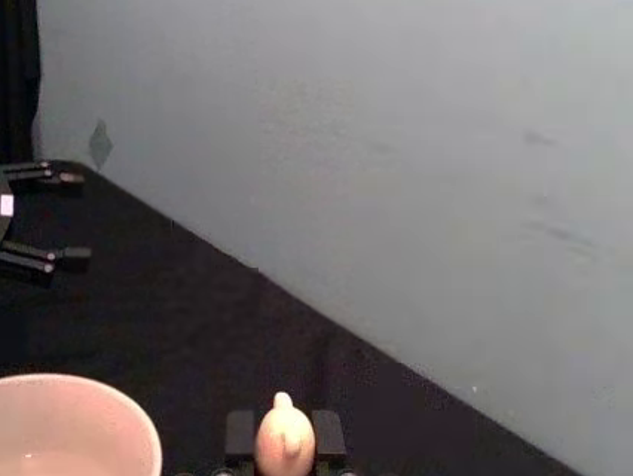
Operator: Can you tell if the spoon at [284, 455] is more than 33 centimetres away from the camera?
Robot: No
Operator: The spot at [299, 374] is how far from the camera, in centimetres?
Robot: About 48.6 centimetres from the camera.
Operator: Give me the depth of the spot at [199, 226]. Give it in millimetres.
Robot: I'd say 709 millimetres.
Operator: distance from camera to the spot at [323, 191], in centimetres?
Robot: Somewhere near 56.7 centimetres.
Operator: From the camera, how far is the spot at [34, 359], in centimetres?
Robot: Somewhere near 44.4 centimetres.
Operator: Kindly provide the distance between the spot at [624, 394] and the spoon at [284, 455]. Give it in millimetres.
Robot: I'd say 354 millimetres.
